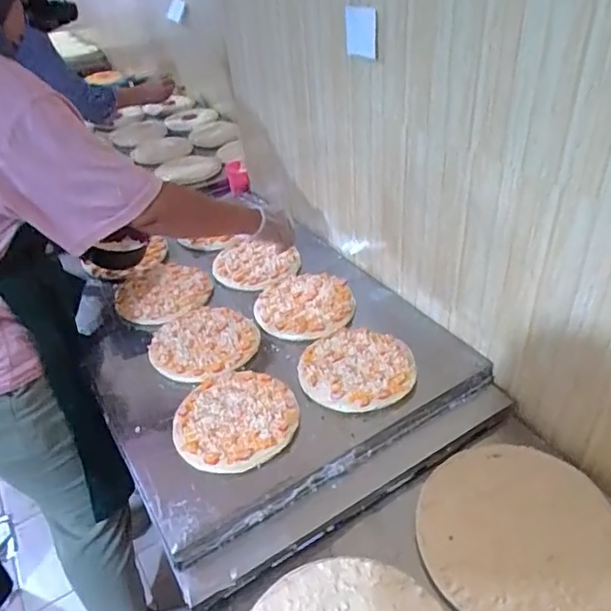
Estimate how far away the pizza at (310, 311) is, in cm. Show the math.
Edge pixels: (253, 307), (355, 306)
True size ≈ 20.8 cm
Size in the image = √((355 - 253)² + (307 - 306)²) = 102 px
Focal length ≈ 540 px
Depth = focal length · true size / size in the image = 540 · 20.8 / 102 = 110.1 cm
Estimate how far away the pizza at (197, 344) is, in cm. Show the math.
Edge pixels: (150, 362), (256, 324)
True size ≈ 21.3 cm
Size in the image = √((256 - 150)² + (362 - 324)²) = 113 px
Depth = focal length · true size / size in the image = 540 · 21.3 / 113 = 101.8 cm
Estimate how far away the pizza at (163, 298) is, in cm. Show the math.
Edge pixels: (117, 313), (206, 273)
True size ≈ 21.1 cm
Size in the image = √((206 - 117)² + (313 - 273)²) = 98 px
Depth = focal length · true size / size in the image = 540 · 21.1 / 98 = 116.3 cm
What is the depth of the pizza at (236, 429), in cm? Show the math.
Edge pixels: (172, 422), (299, 422)
True size ≈ 20.5 cm
Size in the image = 299 - 172 = 127 px
Depth = focal length · true size / size in the image = 540 · 20.5 / 127 = 87.2 cm
